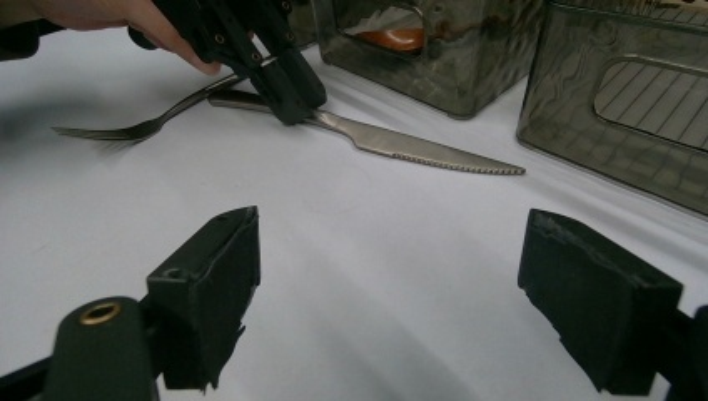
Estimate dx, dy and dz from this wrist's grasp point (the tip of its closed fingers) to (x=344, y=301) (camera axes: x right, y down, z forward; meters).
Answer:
(-0.013, 0.036, 0.042)

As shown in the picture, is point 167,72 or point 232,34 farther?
point 167,72

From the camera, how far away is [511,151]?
20.5 cm

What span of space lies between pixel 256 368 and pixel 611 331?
119 millimetres

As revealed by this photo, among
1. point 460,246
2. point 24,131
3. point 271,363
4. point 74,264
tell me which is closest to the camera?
point 271,363

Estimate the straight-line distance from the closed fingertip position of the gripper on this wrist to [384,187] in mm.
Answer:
86

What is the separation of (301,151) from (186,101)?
12.0 centimetres

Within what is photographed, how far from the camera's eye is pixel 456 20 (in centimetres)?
19.4

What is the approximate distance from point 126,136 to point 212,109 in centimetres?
6.2

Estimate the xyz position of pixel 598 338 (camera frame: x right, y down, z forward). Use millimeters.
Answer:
(49, 27, 71)

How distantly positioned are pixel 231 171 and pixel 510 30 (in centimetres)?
18.6

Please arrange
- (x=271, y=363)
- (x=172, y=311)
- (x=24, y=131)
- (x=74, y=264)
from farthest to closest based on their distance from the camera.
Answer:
(x=24, y=131) → (x=74, y=264) → (x=271, y=363) → (x=172, y=311)

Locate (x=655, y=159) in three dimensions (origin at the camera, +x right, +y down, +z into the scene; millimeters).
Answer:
(138, -19, 165)

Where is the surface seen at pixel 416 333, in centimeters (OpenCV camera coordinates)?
(2.4, 5.2, 14.1)

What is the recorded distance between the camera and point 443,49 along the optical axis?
0.210 m

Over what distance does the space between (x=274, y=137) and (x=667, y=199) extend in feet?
0.713

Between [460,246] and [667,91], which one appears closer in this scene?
[460,246]

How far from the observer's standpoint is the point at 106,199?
0.219 metres

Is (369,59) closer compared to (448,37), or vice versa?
(448,37)

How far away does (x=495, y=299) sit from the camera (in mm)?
146

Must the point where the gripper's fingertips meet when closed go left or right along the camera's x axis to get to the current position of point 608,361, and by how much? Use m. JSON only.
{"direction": "right", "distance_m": 0.040}

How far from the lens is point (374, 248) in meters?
0.171

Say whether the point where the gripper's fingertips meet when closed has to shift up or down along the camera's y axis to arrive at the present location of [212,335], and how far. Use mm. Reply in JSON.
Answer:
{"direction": "down", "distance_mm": 19}

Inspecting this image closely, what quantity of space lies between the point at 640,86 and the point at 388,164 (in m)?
0.177

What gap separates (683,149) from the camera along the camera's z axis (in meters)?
0.155

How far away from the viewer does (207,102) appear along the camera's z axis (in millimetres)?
285

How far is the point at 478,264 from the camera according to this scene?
0.518 ft
